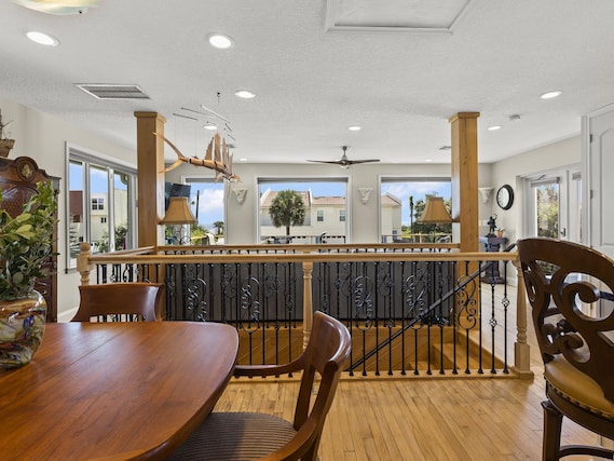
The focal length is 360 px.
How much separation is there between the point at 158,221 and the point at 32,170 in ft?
4.14

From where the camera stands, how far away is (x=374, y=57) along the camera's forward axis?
2.84m

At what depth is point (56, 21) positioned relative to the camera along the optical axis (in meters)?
2.35

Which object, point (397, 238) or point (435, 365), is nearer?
point (435, 365)

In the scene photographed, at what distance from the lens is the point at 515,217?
7.10m

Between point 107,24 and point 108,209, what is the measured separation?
13.3 feet

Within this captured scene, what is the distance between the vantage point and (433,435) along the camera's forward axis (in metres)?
1.92

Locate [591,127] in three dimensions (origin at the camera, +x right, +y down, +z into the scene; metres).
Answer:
(3.36, -1.21, 4.22)

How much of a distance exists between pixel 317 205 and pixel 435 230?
2719 millimetres

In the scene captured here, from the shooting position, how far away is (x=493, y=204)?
26.0 feet

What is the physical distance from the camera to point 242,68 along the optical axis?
3.05 meters

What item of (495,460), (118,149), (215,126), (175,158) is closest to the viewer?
(495,460)

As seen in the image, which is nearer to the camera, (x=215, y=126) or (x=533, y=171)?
(x=215, y=126)

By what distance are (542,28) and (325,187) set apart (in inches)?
235

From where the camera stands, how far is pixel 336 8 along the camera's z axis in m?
2.15

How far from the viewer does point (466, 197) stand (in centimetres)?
433

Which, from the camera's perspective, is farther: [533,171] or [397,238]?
[397,238]

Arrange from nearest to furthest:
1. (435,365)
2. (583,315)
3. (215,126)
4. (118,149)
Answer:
(583,315) < (435,365) < (215,126) < (118,149)

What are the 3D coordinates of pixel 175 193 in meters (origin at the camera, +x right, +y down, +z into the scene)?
(-2.66, -0.74, 7.38)

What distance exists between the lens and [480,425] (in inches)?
78.6

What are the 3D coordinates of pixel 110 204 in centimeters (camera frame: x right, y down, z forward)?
(-316, -42, 589)

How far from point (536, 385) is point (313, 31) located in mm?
2860

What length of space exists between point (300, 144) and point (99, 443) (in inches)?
226
